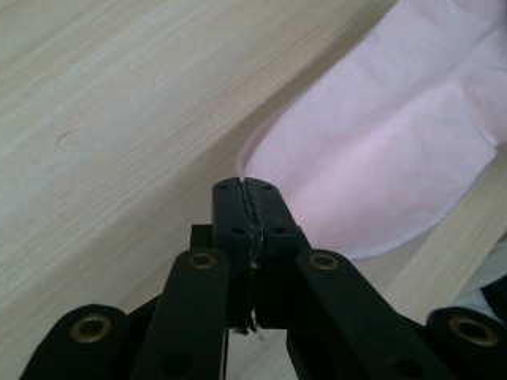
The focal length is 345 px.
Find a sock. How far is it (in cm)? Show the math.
Position in the image: (391, 135)
Edges: (347, 55), (472, 184)
Span in pixels = √((472 − 347)² + (184 − 55)²) = 180 px
Real span ≈ 8.5 cm
Distance from the camera = focal length × real span / span in pixels = 345 × 8.5 / 180 = 16.3 cm
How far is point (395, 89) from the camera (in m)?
0.163
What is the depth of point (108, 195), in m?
0.152
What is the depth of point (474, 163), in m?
0.162
